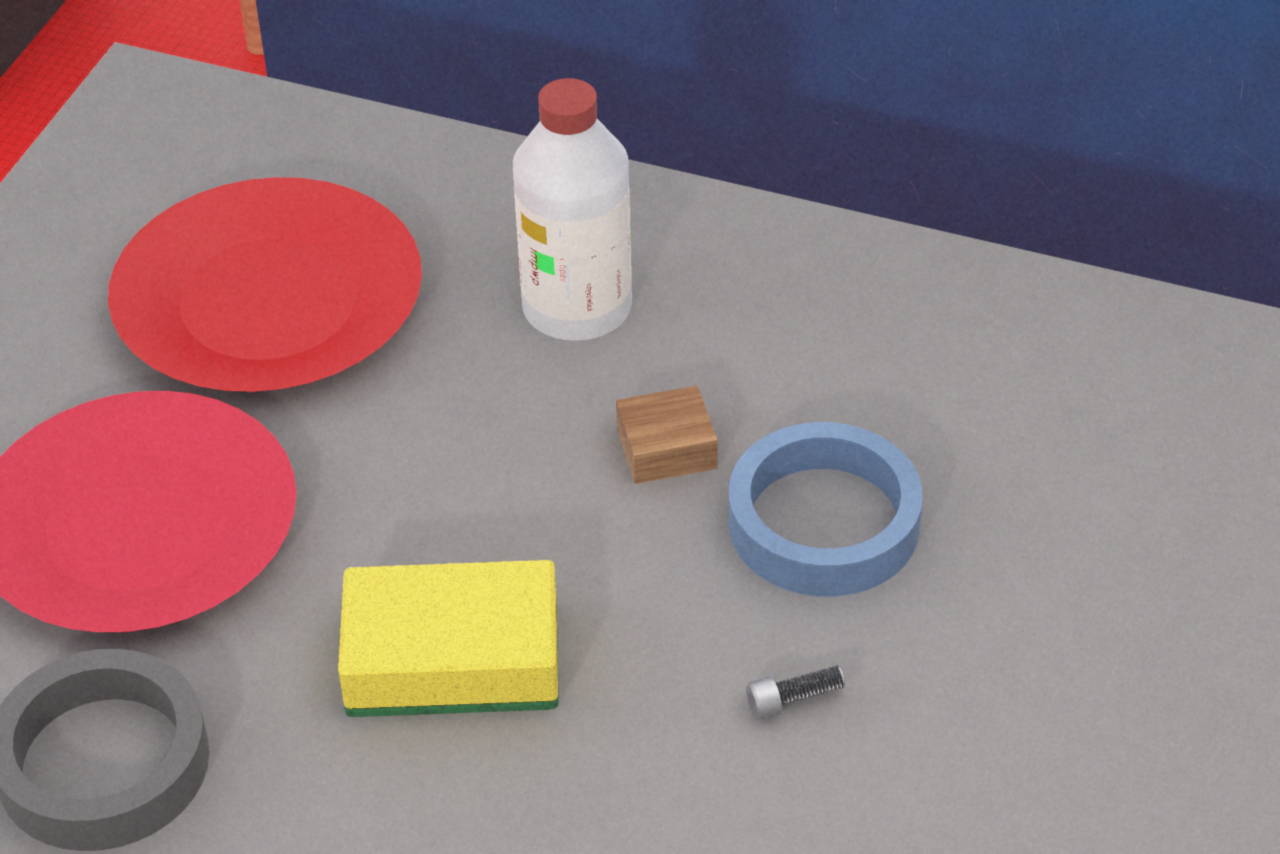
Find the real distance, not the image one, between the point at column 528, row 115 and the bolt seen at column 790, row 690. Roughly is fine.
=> ~0.7 meters
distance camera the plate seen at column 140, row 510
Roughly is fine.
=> Maybe 1.3 meters.
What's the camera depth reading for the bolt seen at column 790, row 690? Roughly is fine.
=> The camera is 1.2 meters from the bolt seen at column 790, row 690.
